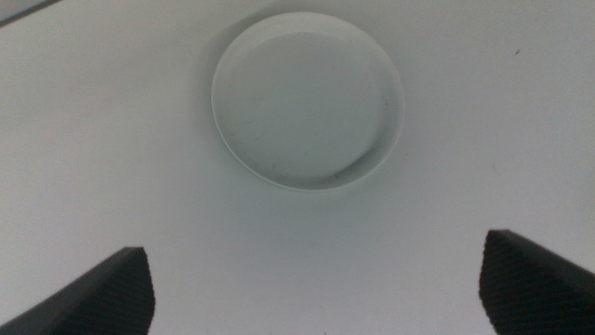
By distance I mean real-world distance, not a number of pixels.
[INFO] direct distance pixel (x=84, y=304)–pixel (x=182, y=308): 285 mm
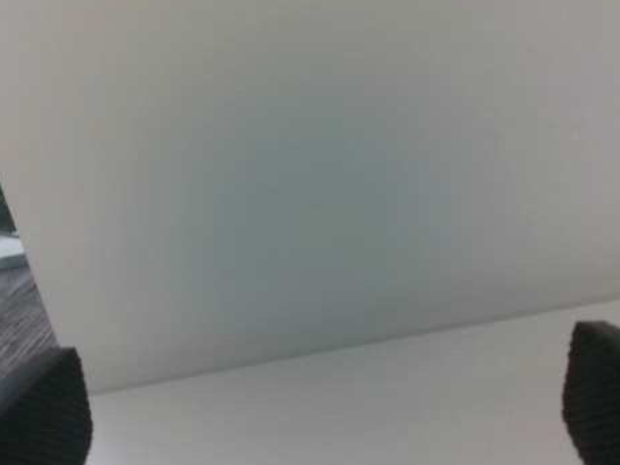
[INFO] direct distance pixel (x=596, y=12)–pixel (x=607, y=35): 24 mm
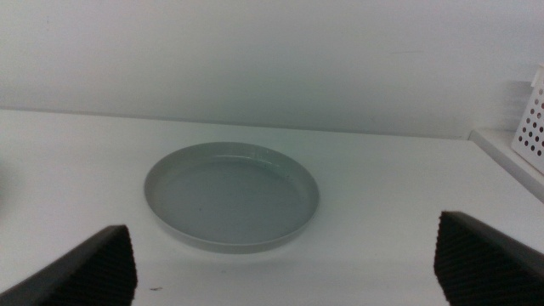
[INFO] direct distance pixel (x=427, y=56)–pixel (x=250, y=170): 353 mm
